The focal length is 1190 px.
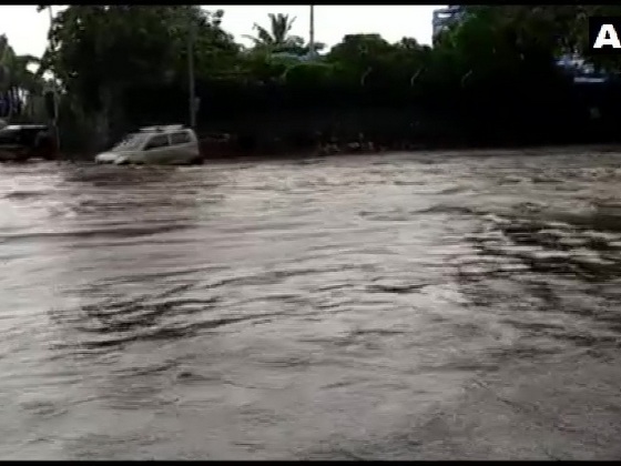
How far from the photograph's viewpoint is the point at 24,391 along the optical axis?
20.1 ft

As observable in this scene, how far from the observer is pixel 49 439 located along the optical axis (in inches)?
205

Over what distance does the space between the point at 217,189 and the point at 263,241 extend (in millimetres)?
8469

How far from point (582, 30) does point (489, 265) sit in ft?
33.0

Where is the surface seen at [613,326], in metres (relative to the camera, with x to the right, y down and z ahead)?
(2.00, 0.62, 7.93)

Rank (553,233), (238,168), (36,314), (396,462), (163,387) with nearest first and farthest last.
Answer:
1. (396,462)
2. (163,387)
3. (36,314)
4. (553,233)
5. (238,168)

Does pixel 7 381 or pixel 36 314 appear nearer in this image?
pixel 7 381

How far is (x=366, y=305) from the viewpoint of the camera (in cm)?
873

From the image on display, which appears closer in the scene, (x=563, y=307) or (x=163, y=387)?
(x=163, y=387)

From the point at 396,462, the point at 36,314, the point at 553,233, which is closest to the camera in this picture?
the point at 396,462

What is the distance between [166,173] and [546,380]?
20.0 m

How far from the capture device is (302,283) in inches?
386

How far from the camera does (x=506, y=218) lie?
618 inches

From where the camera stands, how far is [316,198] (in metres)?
19.1

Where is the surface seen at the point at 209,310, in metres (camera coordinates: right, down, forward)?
(-0.73, 0.56, 8.58)

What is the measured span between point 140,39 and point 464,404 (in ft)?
96.4

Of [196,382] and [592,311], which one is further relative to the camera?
[592,311]

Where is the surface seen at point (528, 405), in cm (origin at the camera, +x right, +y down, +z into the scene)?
(106, 84, 583)

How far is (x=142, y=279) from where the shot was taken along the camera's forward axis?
10.1 m

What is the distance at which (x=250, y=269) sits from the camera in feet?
35.0

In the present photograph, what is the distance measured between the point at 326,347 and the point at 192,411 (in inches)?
64.6

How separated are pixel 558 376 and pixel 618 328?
1567mm

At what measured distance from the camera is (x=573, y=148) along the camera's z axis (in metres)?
35.6
